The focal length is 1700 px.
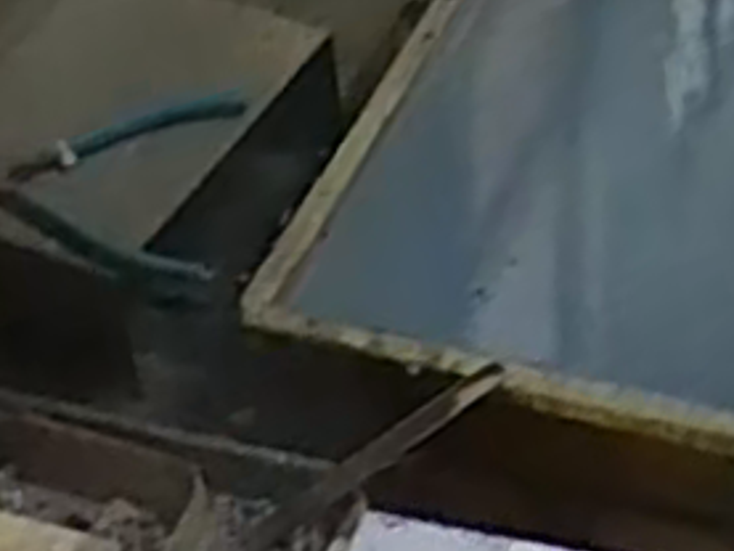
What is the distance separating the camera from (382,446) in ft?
2.40

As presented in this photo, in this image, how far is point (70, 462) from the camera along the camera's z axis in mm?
688

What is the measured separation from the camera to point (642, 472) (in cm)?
78.6

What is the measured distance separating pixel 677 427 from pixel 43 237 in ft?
1.02

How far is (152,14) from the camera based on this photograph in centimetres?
94.1

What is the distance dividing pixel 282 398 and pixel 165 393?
0.199 feet

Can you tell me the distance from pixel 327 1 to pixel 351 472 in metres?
0.46

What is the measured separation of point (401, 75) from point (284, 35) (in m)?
0.07

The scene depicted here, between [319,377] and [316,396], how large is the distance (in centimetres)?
1.1

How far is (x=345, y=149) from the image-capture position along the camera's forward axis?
2.850 ft

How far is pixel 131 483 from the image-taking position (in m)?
0.67

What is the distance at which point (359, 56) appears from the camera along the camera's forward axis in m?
1.05

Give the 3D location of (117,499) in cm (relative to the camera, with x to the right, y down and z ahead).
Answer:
(-9.9, 8.9, 68.6)

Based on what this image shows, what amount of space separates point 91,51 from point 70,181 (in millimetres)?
101

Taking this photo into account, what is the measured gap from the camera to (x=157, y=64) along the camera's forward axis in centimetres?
91.5

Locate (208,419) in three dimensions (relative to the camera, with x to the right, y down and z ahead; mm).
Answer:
(-79, 72, 851)

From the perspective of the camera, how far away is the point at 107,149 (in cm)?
86.1

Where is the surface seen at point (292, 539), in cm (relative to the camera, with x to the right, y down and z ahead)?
(-3.2, 11.4, 73.6)
